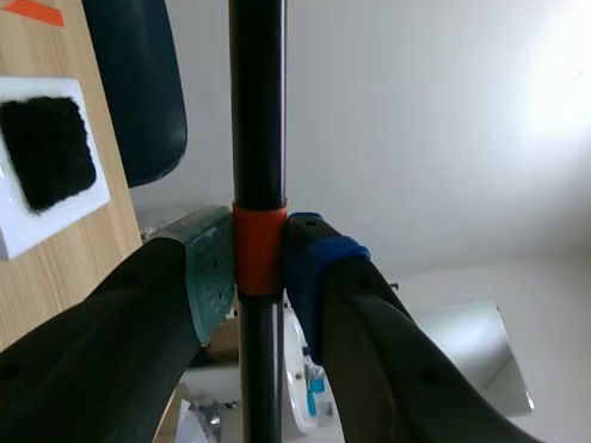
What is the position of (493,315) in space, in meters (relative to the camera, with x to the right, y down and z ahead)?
(1.084, 0.516, 2.533)

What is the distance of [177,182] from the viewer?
6.315 ft

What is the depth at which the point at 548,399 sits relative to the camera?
2.274 m

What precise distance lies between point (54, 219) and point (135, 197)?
5.699 feet

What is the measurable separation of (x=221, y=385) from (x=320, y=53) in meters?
1.731

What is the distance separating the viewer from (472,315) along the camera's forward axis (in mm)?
2561

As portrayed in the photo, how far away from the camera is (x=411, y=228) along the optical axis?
2.309 meters

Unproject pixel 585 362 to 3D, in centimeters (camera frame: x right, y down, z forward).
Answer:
(146.5, 71.2, 231.6)

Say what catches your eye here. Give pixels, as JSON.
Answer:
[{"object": "rod", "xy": [259, 75]}]

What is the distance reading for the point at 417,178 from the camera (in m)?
2.006

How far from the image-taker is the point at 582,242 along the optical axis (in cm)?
252.7

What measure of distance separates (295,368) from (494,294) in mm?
1175

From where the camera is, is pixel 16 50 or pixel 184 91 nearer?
pixel 16 50

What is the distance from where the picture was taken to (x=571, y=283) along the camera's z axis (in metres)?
2.524

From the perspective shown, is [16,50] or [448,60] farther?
[448,60]

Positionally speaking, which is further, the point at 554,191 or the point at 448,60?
the point at 554,191

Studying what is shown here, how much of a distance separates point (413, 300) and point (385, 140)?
1199mm

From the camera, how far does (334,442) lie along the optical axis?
7.994ft
